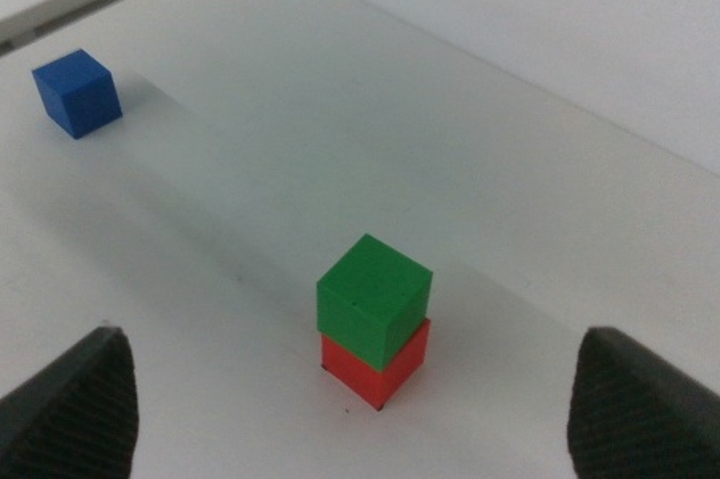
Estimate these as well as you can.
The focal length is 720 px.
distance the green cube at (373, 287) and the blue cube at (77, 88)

about 13.6 inches

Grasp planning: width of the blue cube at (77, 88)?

about 2.6 inches

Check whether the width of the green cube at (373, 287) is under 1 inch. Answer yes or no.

no

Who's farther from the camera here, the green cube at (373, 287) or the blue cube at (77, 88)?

the blue cube

